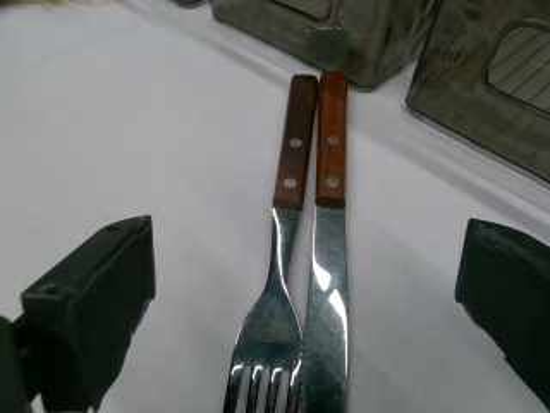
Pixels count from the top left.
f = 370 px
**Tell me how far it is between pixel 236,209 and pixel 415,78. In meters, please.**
0.116

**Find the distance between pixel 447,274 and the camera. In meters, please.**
0.147

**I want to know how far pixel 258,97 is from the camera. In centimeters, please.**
22.1

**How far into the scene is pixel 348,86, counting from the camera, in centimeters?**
22.6

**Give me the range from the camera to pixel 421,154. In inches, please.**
7.5

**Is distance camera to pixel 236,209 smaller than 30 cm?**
Yes.

